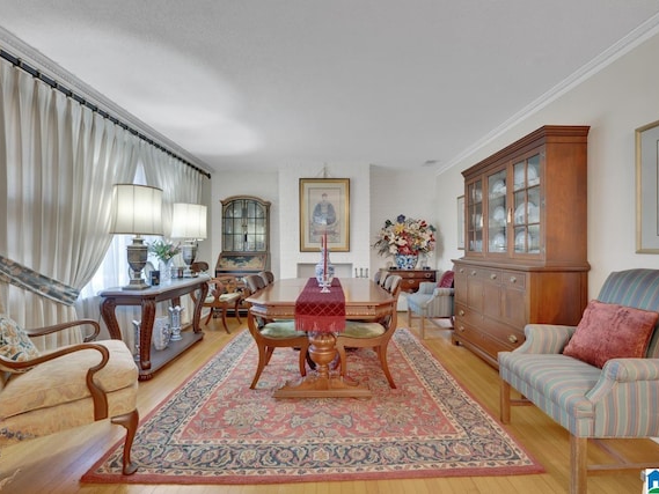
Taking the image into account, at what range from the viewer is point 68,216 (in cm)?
287

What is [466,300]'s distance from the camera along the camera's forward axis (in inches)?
145

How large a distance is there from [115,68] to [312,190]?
321 centimetres

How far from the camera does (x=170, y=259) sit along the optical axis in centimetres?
417

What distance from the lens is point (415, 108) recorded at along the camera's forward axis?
10.8 feet

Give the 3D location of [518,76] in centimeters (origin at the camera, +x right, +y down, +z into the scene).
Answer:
(152, -136, 267)

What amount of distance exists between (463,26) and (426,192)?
4091 millimetres

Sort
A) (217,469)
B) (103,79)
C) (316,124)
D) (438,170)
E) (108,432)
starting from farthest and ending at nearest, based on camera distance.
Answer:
(438,170) > (316,124) > (103,79) > (108,432) > (217,469)

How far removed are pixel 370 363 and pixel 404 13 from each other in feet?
9.45

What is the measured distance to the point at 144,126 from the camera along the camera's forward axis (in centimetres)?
388

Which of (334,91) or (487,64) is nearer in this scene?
(487,64)

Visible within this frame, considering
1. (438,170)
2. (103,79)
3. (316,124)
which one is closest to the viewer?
(103,79)

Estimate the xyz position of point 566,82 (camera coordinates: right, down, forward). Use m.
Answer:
(1.93, -1.34, 2.70)

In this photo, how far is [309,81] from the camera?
279 centimetres

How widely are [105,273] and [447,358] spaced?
3.61m

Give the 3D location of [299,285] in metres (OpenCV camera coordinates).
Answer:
(-0.30, 0.38, 3.42)

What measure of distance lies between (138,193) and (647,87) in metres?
3.85

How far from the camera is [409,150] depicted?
4.77 metres

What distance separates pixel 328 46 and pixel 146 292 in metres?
2.49

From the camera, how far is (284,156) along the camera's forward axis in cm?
511

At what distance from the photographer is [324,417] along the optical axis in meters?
2.33

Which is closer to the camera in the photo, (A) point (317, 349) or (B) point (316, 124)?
(A) point (317, 349)

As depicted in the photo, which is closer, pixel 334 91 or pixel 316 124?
pixel 334 91
